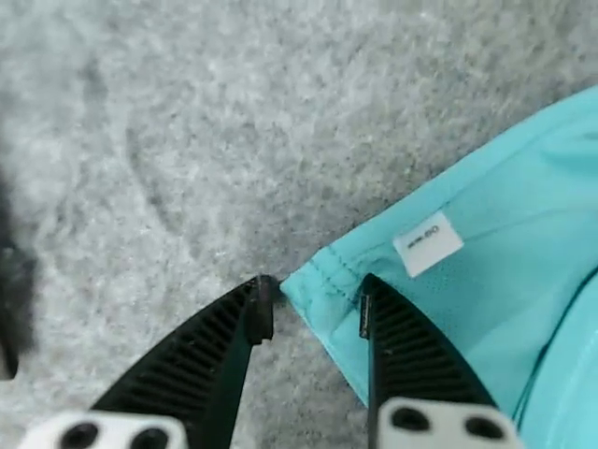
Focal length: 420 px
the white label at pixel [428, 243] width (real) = 1.6 centimeters.
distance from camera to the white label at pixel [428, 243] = 12.2 centimeters.
